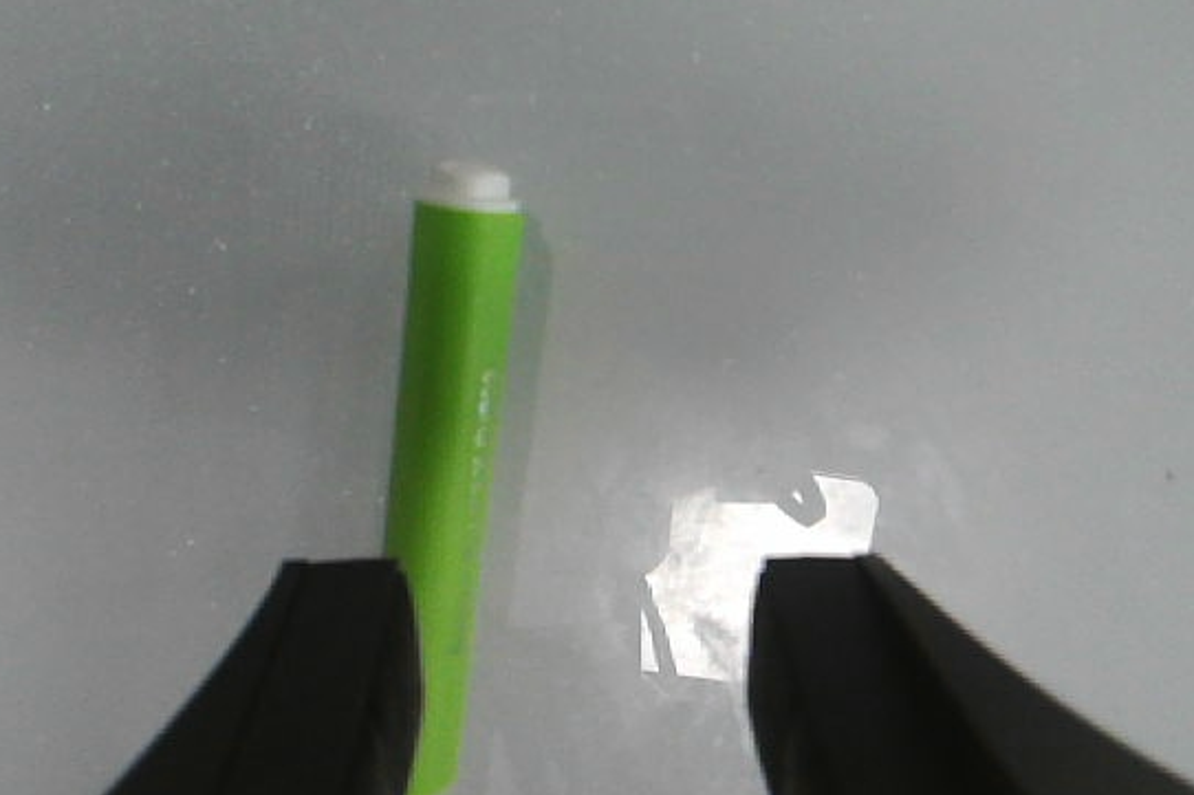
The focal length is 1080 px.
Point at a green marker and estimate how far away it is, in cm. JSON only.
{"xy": [468, 223], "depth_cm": 15.1}
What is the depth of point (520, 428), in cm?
17.3
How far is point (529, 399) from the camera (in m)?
0.172
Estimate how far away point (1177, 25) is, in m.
0.160
